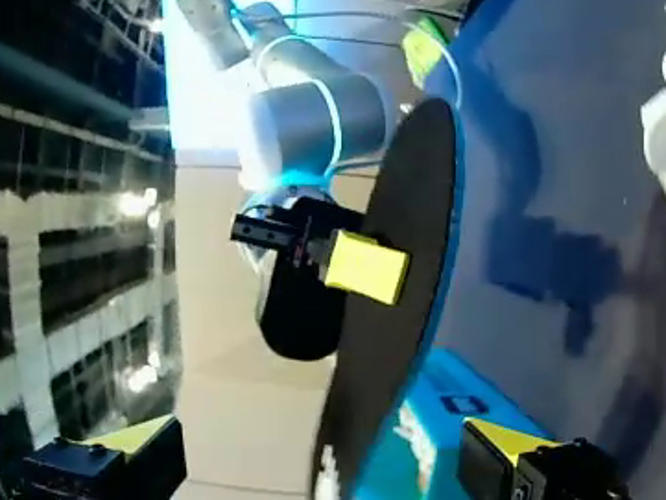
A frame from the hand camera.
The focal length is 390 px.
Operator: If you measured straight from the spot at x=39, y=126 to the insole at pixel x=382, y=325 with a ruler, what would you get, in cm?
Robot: Somewhere around 520.9 centimeters.
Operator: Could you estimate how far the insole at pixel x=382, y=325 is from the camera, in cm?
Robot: It's about 16.8 centimeters away.
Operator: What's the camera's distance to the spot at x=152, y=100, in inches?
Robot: Approximately 227.7 inches.
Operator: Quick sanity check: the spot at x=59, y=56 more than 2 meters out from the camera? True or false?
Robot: True
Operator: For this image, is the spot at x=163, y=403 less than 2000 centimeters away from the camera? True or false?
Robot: True
